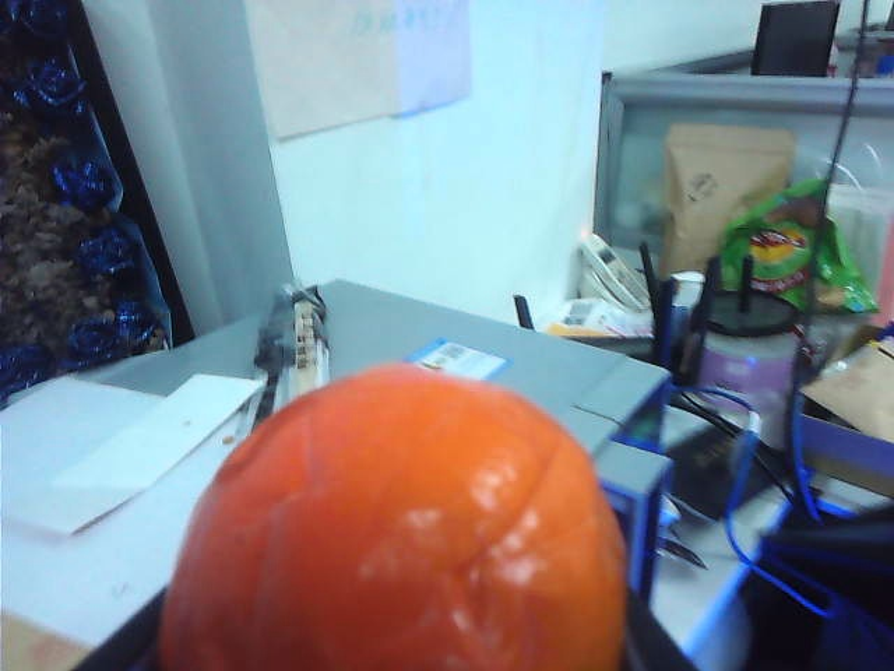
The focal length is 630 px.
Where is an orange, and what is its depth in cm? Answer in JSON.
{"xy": [400, 526], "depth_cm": 7.5}
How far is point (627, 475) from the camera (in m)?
0.34
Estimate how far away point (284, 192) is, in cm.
63.6
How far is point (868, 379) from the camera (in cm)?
72.1
